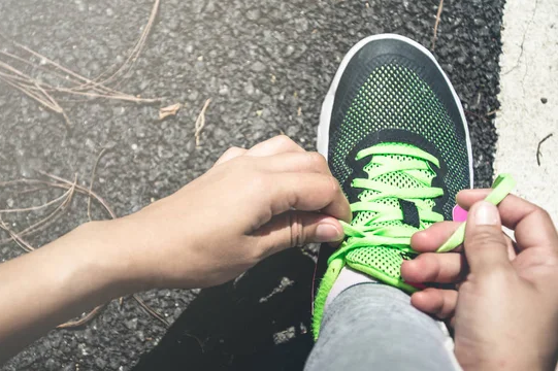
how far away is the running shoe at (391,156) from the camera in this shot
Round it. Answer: 47cm
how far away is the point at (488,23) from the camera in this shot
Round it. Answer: 49cm
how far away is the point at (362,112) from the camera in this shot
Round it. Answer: 48cm
